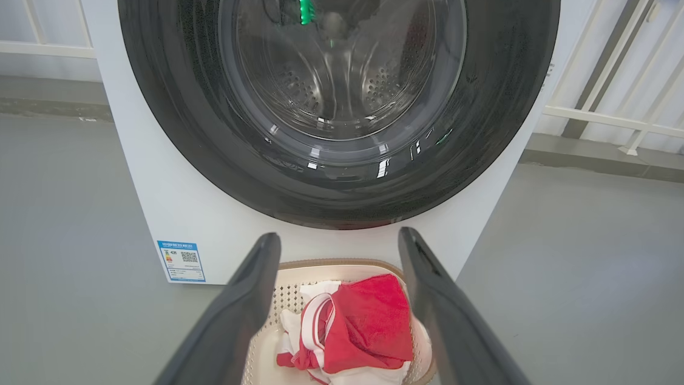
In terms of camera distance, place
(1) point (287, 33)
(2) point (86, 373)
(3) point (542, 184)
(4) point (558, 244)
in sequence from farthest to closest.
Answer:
(3) point (542, 184)
(4) point (558, 244)
(2) point (86, 373)
(1) point (287, 33)

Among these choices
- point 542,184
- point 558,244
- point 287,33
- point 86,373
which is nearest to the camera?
point 287,33

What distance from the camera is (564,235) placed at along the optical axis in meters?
0.830

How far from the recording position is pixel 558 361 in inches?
20.82

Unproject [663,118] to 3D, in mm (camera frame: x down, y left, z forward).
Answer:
(-303, -1315, 1111)

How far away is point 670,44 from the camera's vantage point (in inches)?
38.15

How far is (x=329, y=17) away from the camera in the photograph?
33.1 centimetres

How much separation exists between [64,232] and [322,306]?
0.621 m

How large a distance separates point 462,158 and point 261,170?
266 mm

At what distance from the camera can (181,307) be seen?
545mm

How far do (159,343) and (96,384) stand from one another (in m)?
0.093

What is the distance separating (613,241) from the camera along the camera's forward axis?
831 millimetres

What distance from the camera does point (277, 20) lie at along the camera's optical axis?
0.332 meters

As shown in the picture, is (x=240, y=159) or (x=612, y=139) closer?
(x=240, y=159)

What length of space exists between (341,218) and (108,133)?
0.935 meters

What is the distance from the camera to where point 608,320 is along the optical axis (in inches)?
24.00

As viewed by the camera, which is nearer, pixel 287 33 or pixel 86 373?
pixel 287 33

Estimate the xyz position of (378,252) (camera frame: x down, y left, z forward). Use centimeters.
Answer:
(10.9, -6.7, 54.1)

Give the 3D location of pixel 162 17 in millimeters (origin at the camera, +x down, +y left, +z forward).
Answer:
(-176, 179, 288)

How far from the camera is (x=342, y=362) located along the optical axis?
0.386 m

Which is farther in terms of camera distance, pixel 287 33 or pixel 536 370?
pixel 536 370

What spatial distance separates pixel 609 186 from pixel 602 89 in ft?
1.293

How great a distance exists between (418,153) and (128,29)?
356 mm
